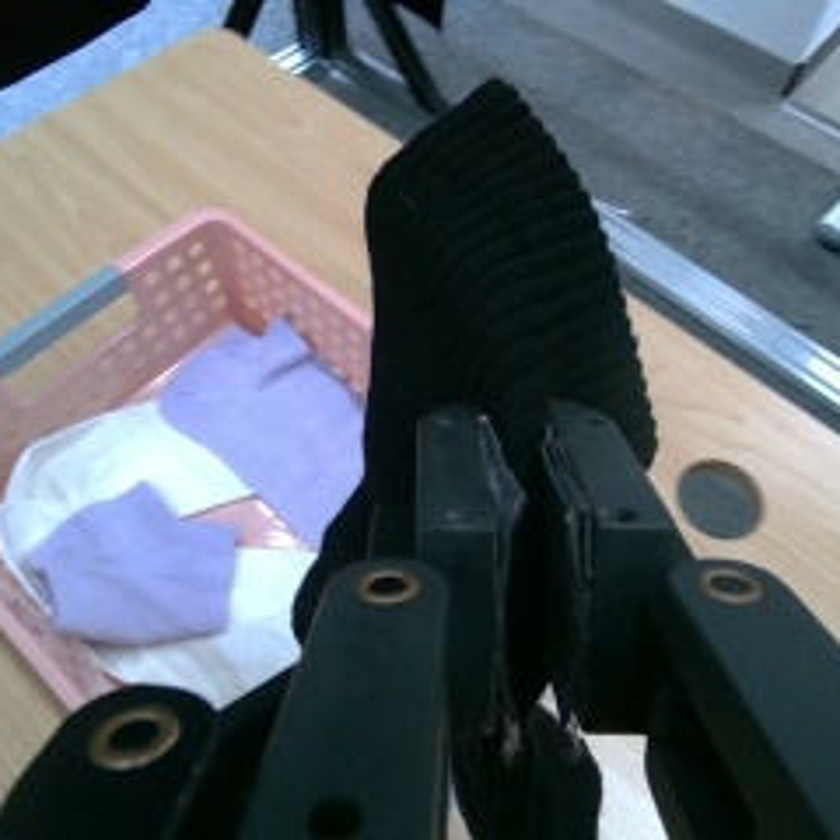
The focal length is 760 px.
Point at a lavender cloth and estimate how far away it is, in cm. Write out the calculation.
Position in the image: (257, 400)
Endpoints: (234, 470), (325, 368)
Apparent size = sqrt((325 - 234)^2 + (470 - 368)^2) = 137 px
True size ≈ 7.7 cm
Distance = focal length * true size / apparent size = 760 * 7.7 / 137 = 42.7 cm
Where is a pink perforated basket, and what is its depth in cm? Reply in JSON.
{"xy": [204, 278], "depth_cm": 44.0}
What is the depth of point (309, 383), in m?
0.438
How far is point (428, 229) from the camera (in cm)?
9.9
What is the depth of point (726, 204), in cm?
138.5
